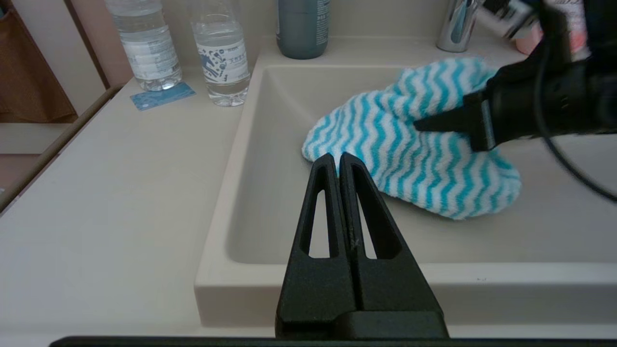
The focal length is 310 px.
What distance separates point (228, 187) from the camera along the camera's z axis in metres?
0.243

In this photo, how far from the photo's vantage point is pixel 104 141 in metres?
0.390

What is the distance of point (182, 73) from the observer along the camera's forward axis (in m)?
0.527

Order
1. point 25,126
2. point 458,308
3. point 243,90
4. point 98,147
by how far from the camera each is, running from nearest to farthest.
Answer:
point 458,308 → point 98,147 → point 243,90 → point 25,126

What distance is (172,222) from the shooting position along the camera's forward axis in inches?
11.78

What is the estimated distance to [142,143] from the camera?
0.387 metres

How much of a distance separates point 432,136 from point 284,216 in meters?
0.165

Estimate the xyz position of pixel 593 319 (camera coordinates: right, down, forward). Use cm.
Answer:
(19.7, 9.9, 21.1)

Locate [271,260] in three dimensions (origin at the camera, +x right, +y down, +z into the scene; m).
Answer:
(-0.034, 0.075, 0.280)

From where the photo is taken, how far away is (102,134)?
40.2 centimetres

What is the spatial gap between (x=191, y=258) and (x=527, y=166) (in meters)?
0.438

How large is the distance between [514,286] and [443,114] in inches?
5.97

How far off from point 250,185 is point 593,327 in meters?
0.276

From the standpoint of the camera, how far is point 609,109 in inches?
7.75

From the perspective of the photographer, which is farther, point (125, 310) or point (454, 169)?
point (454, 169)

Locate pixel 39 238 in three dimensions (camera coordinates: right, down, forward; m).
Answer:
(-0.253, 0.058, 0.287)

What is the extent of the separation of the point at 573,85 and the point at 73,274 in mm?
410

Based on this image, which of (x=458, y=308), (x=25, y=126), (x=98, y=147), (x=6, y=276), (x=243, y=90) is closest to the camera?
(x=458, y=308)

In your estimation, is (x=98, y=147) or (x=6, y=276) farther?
(x=98, y=147)

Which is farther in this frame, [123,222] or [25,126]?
[25,126]

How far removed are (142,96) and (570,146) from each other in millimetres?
636

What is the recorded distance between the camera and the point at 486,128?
248mm

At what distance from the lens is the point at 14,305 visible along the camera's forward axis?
0.241 m
